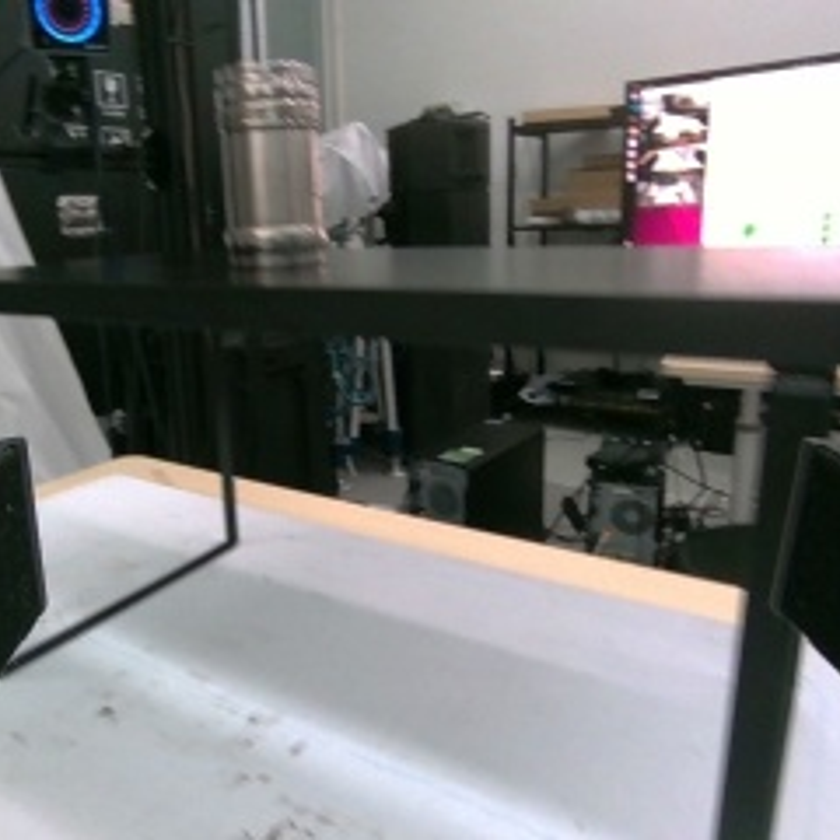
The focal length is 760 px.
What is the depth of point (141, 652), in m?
0.434
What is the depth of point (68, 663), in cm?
42.6
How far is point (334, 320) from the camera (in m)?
0.225
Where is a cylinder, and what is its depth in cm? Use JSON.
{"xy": [267, 89], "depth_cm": 29.5}
